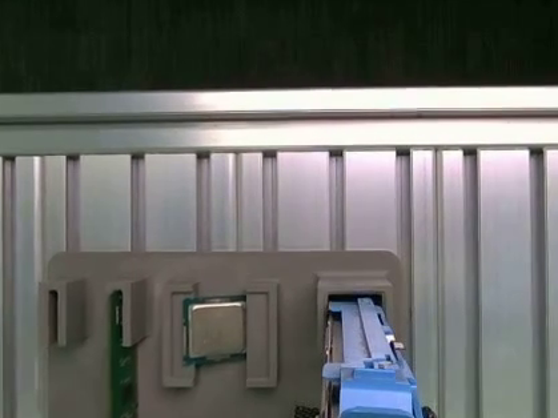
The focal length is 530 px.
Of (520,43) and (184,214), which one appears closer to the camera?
(184,214)

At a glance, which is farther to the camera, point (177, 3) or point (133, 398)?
point (177, 3)

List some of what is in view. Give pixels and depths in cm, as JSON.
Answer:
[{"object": "green memory stick", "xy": [117, 400], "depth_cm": 29.5}, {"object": "chip", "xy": [216, 328], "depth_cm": 30.0}]

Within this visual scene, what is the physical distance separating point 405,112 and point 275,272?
0.121 m

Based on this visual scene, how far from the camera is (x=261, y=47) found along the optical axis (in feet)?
3.779

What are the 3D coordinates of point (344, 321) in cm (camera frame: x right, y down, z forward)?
(2.9, 4.9, 22.8)

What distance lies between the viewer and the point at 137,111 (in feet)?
1.050

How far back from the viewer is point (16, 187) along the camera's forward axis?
1.084 ft

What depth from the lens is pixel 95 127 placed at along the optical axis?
0.325 metres

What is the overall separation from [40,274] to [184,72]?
0.910m

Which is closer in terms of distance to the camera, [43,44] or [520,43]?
[520,43]

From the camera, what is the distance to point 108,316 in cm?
29.1

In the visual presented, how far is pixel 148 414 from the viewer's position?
313 millimetres

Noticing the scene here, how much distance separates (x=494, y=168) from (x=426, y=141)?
1.71 inches

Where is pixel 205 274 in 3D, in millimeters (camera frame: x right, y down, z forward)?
(-41, 38, 309)

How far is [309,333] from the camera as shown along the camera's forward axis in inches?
11.93

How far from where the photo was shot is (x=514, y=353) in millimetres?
299

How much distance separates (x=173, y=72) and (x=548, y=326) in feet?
3.366
